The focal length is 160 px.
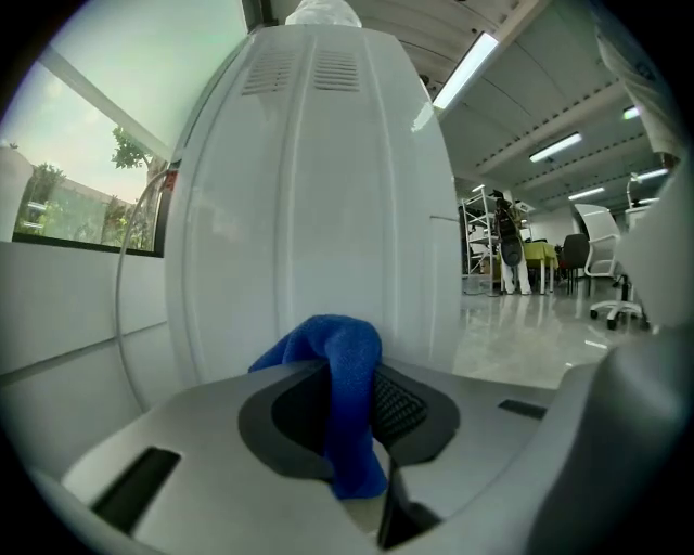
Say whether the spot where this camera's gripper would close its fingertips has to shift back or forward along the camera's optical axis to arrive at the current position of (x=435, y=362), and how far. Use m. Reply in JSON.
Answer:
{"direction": "forward", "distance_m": 0.021}

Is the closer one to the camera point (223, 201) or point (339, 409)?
point (339, 409)

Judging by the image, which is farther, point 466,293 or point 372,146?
point 466,293

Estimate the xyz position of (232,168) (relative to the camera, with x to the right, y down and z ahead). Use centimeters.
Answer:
(-9.3, -8.8, 10.3)

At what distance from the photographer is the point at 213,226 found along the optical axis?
102 mm

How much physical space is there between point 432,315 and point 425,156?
14.8 cm

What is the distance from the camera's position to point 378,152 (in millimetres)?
120

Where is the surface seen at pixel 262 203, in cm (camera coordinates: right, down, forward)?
(-6.2, -5.4, 10.7)

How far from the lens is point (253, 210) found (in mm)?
106

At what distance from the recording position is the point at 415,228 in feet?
0.41

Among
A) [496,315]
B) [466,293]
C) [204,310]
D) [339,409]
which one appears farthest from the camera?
[466,293]

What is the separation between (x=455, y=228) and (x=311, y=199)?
0.419 feet

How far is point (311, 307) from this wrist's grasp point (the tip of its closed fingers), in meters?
0.05

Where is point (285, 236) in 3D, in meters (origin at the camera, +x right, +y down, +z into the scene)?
(-0.043, -0.028, 0.110)

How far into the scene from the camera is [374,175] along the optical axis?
0.12 m

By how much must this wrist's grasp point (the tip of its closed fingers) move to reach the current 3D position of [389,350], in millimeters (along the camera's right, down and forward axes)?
(26, 6, 13)

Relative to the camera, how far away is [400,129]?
0.12 meters

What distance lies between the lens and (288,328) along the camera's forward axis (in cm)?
11.1

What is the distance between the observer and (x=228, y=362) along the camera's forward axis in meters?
0.10

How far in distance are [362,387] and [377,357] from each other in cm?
2.0

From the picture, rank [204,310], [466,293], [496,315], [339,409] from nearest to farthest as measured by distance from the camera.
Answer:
[339,409]
[204,310]
[496,315]
[466,293]

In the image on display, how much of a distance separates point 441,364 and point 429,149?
210 millimetres

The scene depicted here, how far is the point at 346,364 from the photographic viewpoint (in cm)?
8.3

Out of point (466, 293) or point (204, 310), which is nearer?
point (204, 310)

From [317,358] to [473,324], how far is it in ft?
4.01

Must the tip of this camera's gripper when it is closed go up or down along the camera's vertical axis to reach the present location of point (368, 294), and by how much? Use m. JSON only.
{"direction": "up", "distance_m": 0.040}
